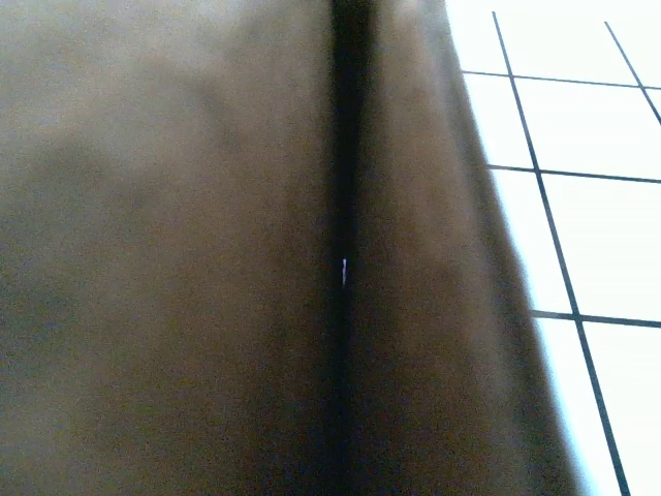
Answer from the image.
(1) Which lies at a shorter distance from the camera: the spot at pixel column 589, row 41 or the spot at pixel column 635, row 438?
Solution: spot at pixel column 635, row 438
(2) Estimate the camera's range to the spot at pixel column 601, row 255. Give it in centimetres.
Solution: 22.2
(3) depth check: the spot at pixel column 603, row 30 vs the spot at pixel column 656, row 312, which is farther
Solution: spot at pixel column 603, row 30
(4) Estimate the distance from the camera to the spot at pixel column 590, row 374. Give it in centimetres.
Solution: 18.5
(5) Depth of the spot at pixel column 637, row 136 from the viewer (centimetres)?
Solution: 27.7
